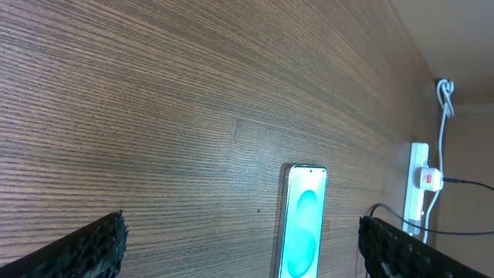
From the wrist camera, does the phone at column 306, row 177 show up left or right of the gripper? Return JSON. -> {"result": "right"}
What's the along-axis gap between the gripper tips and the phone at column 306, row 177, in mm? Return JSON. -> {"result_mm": 150}
